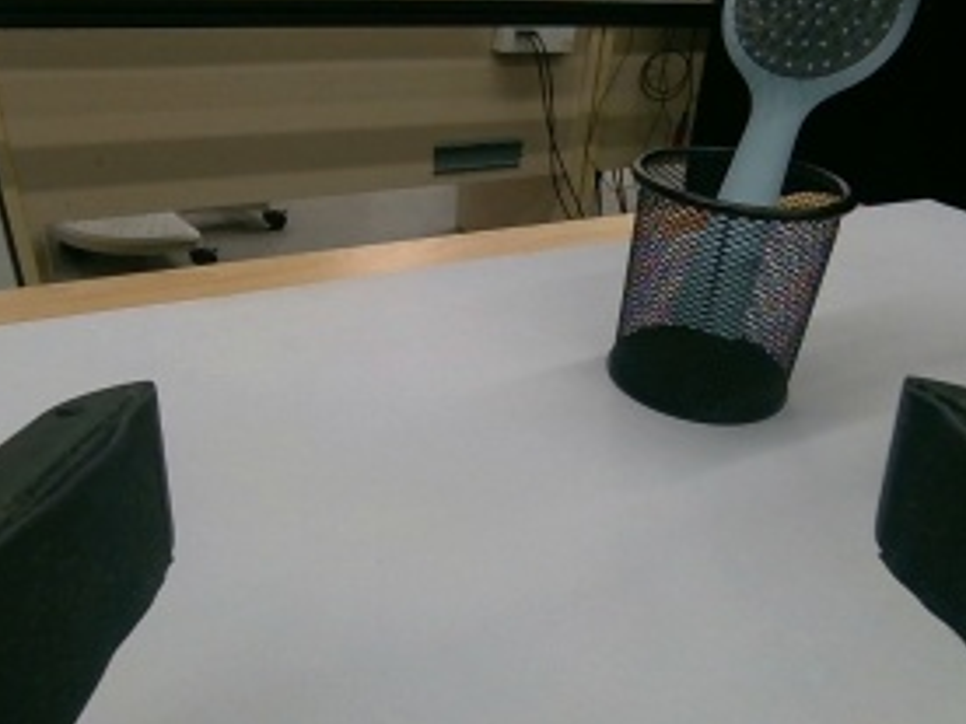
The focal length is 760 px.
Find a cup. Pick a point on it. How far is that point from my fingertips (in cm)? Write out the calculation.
Where the fingertips would meet: at (506, 414), depth: about 11.4 cm
Cup: at (726, 264), depth: about 29.4 cm
Forward = object depth - fingertip depth = 29.4 - 11.4 = 18.0 cm
Right of the fingertips: about 10.0 cm
Down from the fingertips: about -4.6 cm
Total distance = sqrt(forward^2 + right^2 + down^2) = sqrt(18.0^2 + 10.0^2 + (-4.6)^2) = 21.1 cm
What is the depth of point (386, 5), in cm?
108.2
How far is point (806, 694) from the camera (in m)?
0.210
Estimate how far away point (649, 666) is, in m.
0.216
